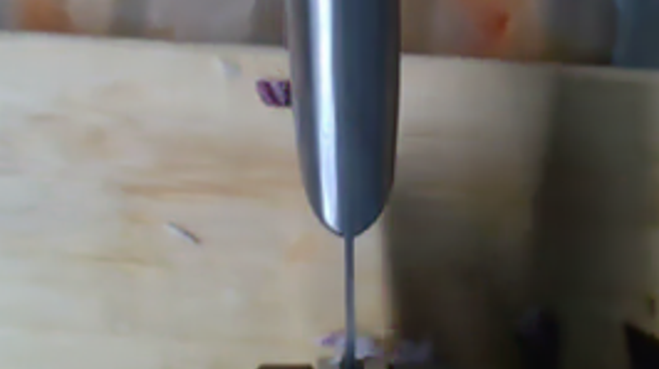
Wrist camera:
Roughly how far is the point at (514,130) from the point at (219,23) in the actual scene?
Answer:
9 cm
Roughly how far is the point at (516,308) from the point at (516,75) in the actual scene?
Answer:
6 cm
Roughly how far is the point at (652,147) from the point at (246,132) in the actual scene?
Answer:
10 cm
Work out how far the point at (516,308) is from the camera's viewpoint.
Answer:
29 cm
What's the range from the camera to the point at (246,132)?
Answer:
29 cm
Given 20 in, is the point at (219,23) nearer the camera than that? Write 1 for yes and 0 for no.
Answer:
1
